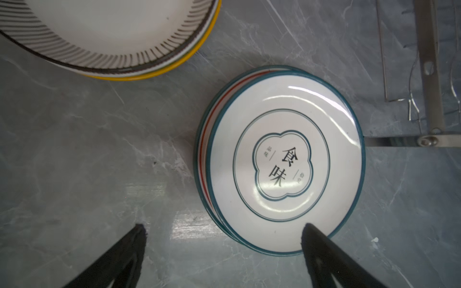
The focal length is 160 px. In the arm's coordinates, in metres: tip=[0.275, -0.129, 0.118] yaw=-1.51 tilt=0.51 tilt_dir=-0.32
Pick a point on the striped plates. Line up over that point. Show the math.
Striped plates: at (112, 32)
Spot straight below the gripper: (212, 196)
Gap right in the picture: about -0.095 m
Gap up in the picture: about 0.151 m
Picture right, in the arm's axes = (cos(yaw), sin(yaw)) = (cos(-1.51), sin(-1.51)) = (0.061, -0.998)
Picture up, in the arm's axes = (-sin(yaw), cos(yaw)) = (0.998, 0.061)
Move = gap right * picture right + gap up * picture up = -0.095 * (0.061, -0.998) + 0.151 * (0.998, 0.061) = (0.145, 0.104) m
Target = tip + move = (0.275, -0.129) + (0.145, 0.104) = (0.420, -0.025) m
Length of the move = sqrt(0.145^2 + 0.104^2) = 0.178 m
Lined up before moving (within 0.02 m)? 0.178 >= 0.02, so no
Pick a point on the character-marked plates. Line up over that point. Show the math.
Character-marked plates: at (282, 159)
Spot straight below the gripper: (212, 196)
Gap right in the picture: about 0.082 m
Gap up in the picture: about 0.031 m
Picture right, in the arm's axes = (cos(yaw), sin(yaw)) = (cos(-1.51), sin(-1.51)) = (0.061, -0.998)
Picture up, in the arm's axes = (-sin(yaw), cos(yaw)) = (0.998, 0.061)
Move = gap right * picture right + gap up * picture up = 0.082 * (0.061, -0.998) + 0.031 * (0.998, 0.061) = (0.036, -0.080) m
Target = tip + move = (0.275, -0.129) + (0.036, -0.080) = (0.311, -0.209) m
Length of the move = sqrt(0.036^2 + (-0.080)^2) = 0.088 m
Lined up before moving (within 0.02 m)? 0.088 >= 0.02, so no
